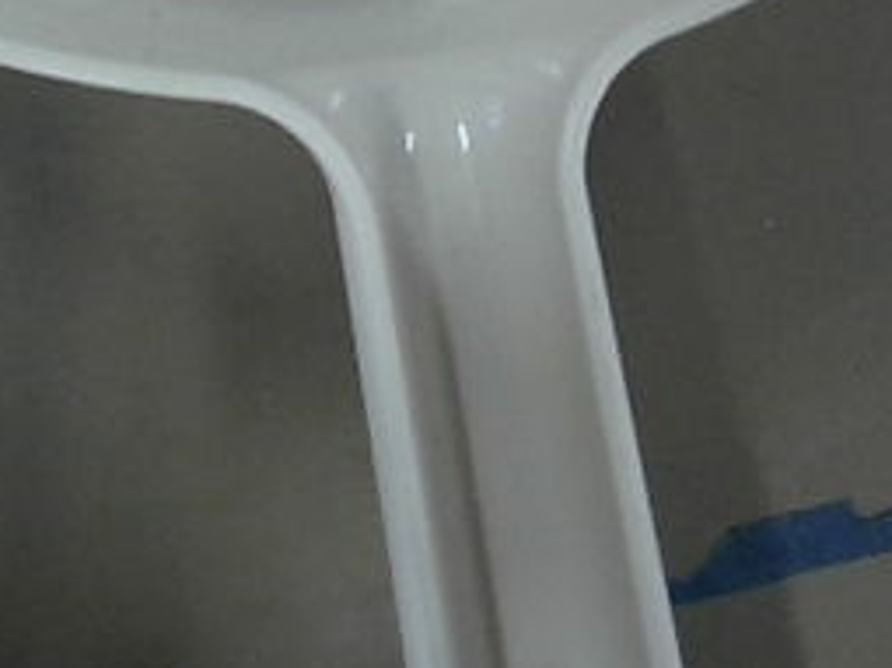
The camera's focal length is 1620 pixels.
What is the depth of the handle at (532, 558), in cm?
18.1
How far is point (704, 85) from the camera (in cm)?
25.9
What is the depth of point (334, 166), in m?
0.19
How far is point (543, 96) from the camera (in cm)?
19.1
